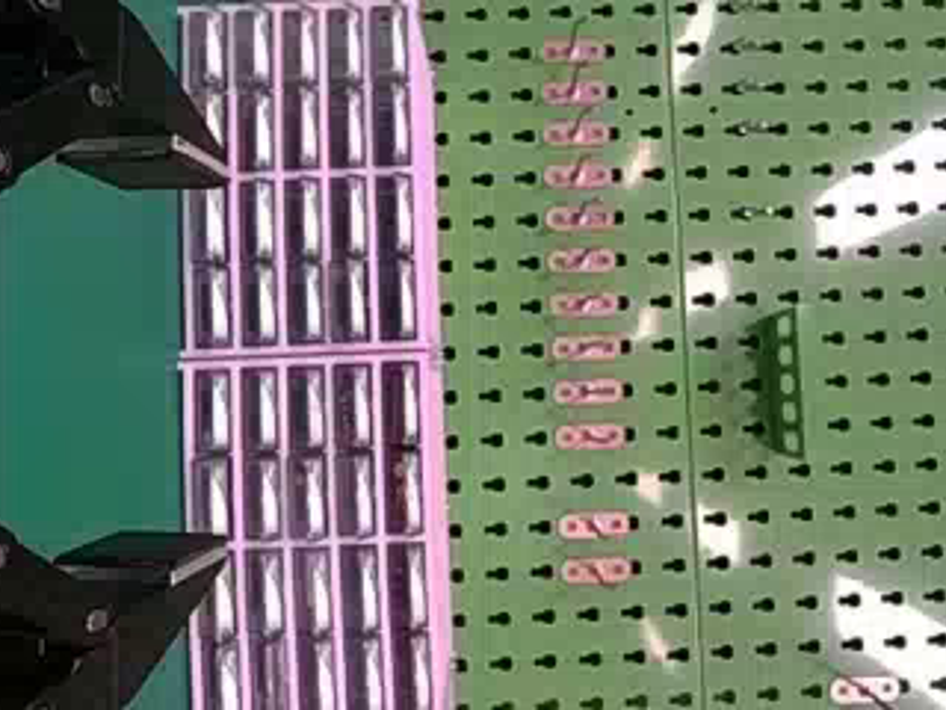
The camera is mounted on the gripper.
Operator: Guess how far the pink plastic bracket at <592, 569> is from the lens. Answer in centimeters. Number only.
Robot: 71.3
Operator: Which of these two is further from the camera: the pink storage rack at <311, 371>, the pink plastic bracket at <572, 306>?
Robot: pink plastic bracket
